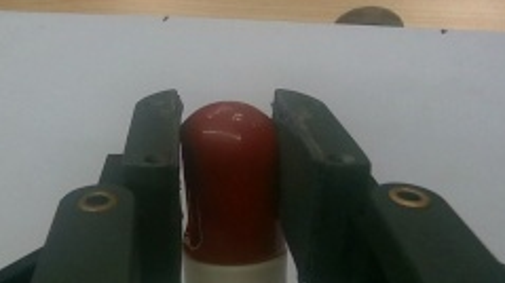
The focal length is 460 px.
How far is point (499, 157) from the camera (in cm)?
23.5
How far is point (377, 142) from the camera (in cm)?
25.9
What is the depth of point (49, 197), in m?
0.299
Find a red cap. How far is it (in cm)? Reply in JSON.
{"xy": [229, 148], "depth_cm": 9.1}
